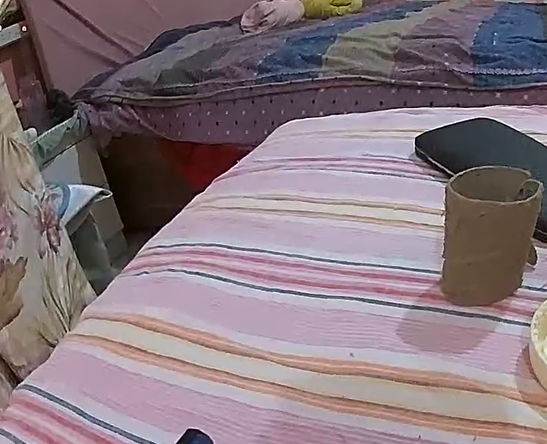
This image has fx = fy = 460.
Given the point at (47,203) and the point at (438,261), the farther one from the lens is the point at (47,203).
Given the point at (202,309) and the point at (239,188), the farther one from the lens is the point at (239,188).
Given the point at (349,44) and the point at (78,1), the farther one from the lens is the point at (78,1).
